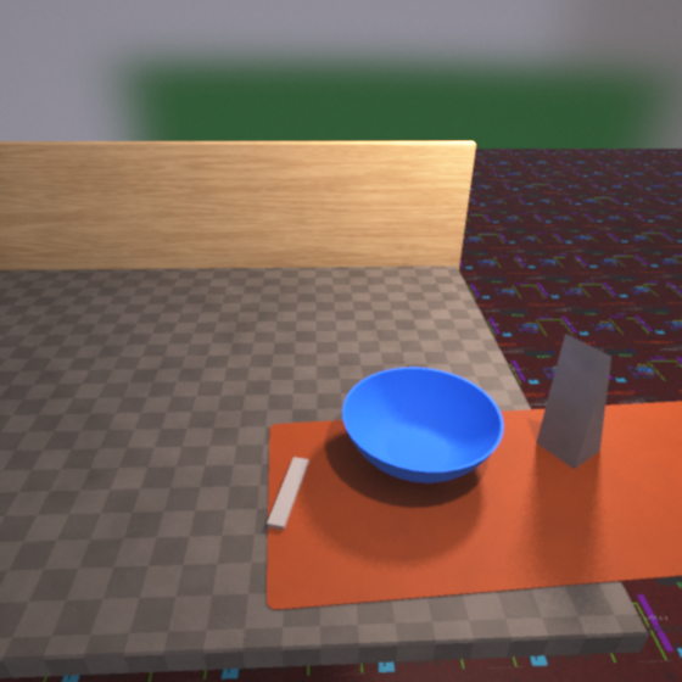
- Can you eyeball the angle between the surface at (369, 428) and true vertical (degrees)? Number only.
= 47
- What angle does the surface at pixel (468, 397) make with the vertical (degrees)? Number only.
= 25
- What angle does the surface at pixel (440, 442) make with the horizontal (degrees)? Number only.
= 1
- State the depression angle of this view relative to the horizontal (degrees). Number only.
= 33
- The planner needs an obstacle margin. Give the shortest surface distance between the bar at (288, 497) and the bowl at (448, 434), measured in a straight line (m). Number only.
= 0.05
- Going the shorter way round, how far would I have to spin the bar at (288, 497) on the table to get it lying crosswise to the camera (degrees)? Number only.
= 78
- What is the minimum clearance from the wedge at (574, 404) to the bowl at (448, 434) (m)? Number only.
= 0.05
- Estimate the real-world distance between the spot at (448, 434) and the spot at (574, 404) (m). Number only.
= 0.14
